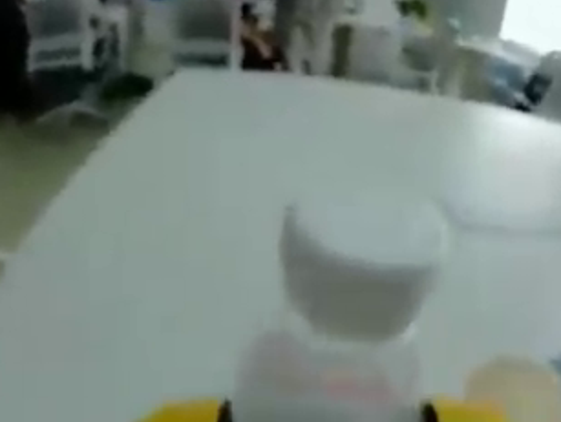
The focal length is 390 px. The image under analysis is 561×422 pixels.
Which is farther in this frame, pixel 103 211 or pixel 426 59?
pixel 426 59

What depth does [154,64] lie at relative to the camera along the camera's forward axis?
312.8 cm

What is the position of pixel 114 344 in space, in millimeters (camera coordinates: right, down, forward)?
(-114, 86, 233)

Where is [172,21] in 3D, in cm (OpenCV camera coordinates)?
(-68.6, -117.8, 214.2)

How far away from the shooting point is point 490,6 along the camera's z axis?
3.554 metres

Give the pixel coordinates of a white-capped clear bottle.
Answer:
(326, 362)

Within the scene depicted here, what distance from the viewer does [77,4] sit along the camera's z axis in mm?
1953

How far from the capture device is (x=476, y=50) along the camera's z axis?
240.4 cm

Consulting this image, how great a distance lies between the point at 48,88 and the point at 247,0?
5.299 feet

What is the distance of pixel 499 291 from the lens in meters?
0.302

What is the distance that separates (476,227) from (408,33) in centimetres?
249.9

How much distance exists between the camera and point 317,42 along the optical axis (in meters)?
2.403

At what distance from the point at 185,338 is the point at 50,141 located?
2644 mm

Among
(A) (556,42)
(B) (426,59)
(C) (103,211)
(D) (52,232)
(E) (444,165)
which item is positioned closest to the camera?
(D) (52,232)

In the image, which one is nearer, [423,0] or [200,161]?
[200,161]

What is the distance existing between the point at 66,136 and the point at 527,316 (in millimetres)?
2787

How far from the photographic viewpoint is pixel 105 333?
0.240 meters

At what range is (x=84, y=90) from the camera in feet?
7.758
